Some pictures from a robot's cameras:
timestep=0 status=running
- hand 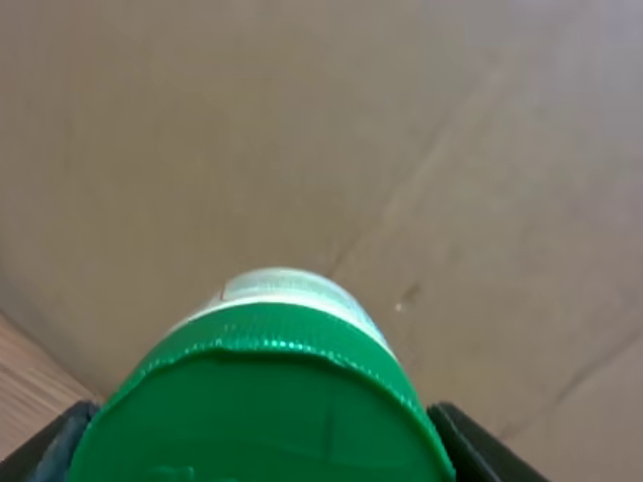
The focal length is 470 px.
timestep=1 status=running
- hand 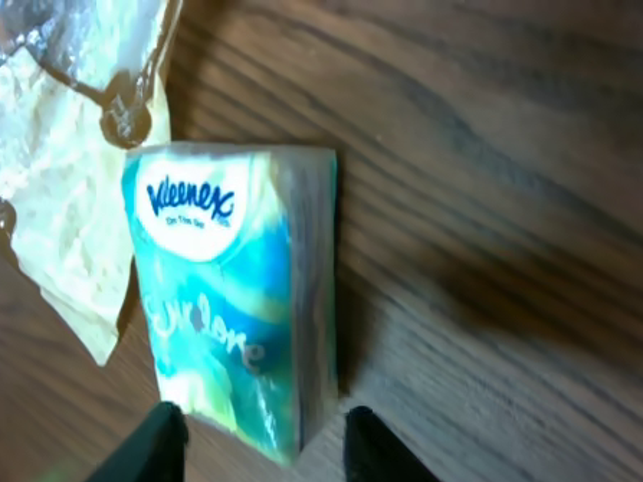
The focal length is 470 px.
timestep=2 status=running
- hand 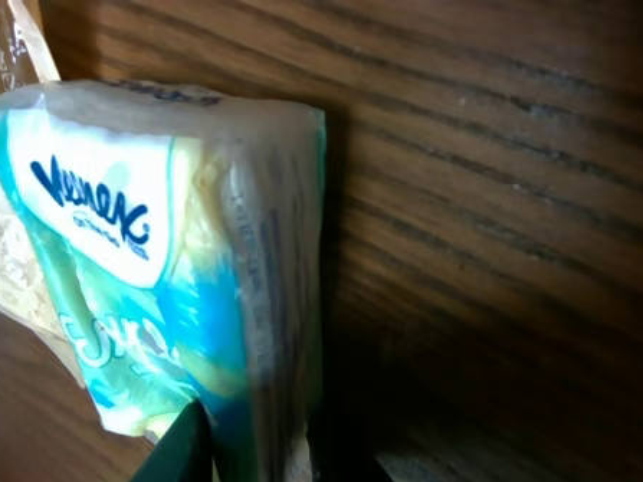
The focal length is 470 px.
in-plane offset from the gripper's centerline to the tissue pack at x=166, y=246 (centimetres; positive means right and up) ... (-1.5, 4.6)
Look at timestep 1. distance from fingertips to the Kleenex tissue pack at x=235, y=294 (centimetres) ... 2.9
